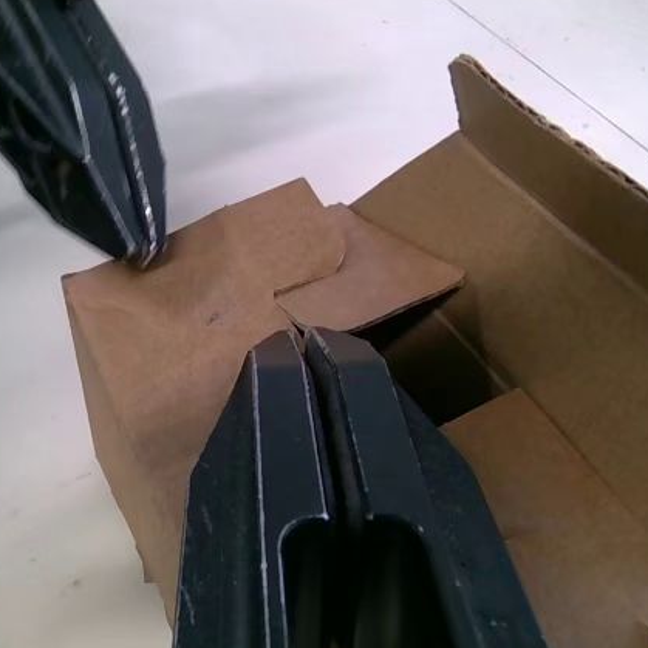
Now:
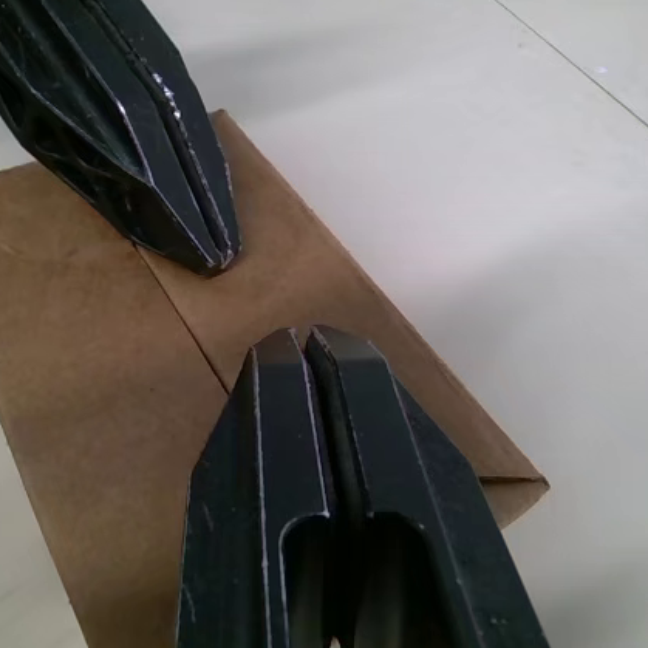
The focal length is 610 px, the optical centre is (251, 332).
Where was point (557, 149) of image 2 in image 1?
hidden
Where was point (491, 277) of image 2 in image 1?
hidden
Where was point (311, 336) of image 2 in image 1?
on the gripper
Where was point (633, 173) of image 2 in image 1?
out of view
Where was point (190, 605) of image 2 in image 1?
on the gripper
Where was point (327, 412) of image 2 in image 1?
on the gripper
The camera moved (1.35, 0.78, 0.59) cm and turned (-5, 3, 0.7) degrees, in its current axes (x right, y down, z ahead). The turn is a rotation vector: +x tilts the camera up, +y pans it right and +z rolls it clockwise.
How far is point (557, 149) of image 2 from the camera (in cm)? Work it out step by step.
Same point in image 1: hidden, so can't triangulate
Estimated depth ≈ 23.3 cm
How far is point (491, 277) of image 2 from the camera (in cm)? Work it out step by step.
Same point in image 1: hidden, so can't triangulate
Estimated depth ≈ 19.1 cm
